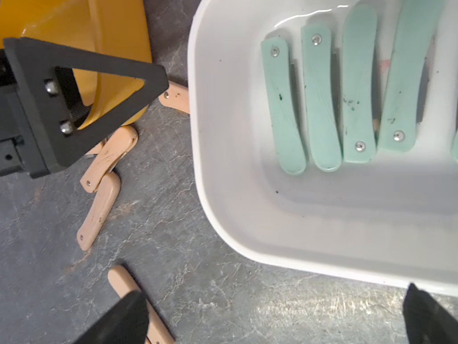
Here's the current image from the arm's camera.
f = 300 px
how far away is the yellow tub @ (125, 39) from the camera in this shot
(1) 25.0 cm
(2) 40.8 cm
(3) 15.3 cm
1
In the picture from the camera on the wrist, what's the up/down difference between the yellow tub @ (125, 39) and the gripper's direction line?
(1) down 4.6 cm
(2) up 4.6 cm
2
The yellow tub @ (125, 39), left or right of the fingertips, and how much?
(1) right 12.4 cm
(2) left 12.4 cm
2
